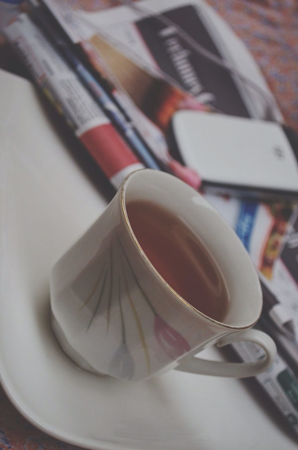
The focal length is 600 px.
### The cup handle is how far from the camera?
27.1 cm.

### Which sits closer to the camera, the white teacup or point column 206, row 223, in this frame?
The white teacup.

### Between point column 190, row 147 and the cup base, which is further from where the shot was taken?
Point column 190, row 147.

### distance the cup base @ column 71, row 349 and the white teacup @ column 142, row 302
5.0 cm.

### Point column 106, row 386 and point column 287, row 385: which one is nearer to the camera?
Point column 106, row 386.

